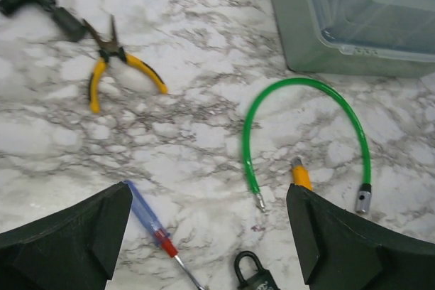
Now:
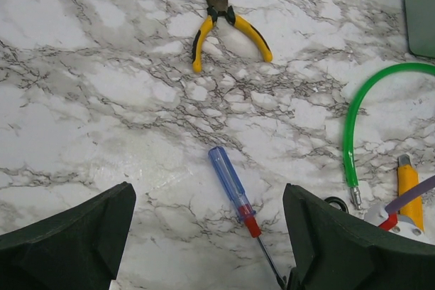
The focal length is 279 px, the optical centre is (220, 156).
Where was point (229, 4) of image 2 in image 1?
[120, 44]
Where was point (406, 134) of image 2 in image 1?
[295, 139]
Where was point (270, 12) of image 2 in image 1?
[161, 47]
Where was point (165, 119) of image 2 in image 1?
[70, 163]
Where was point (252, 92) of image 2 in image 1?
[153, 124]
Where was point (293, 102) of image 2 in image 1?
[193, 127]
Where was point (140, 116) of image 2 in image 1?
[43, 164]
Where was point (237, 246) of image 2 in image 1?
[158, 269]
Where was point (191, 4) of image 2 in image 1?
[82, 47]
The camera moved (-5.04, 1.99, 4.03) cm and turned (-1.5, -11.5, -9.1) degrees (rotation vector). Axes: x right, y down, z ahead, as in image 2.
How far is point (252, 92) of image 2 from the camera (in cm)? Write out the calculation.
Same point in image 1: (153, 124)
Lens distortion: small
With the camera's turn undone = (153, 124) rotated by (1.5, 11.5, 9.1) degrees = (216, 112)
Shift in x = 216 − 252 = -36 px
Pixels from centre = 216 − 220 = -4 px
Depth = (focal length × move right − pixels from centre × move ahead) / shift = (279 × (-5.04) − (-4) × 4.03) / (-36) = (-1406.16 − (-16.12)) / (-36) = -1390.04 / (-36) = 38.6 cm
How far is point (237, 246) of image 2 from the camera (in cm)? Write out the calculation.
Same point in image 1: (158, 269)
Lens distortion: small
With the camera's turn undone = (158, 269) rotated by (1.5, 11.5, 9.1) degrees = (199, 251)
Shift in x = 199 − 237 = -38 px
Pixels from centre = 199 − 220 = -21 px
Depth = (focal length × move right − pixels from centre × move ahead) / shift = (279 × (-5.04) − (-21) × 4.03) / (-38) = (-1406.16 − (-84.63)) / (-38) = -1321.53 / (-38) = 34.8 cm
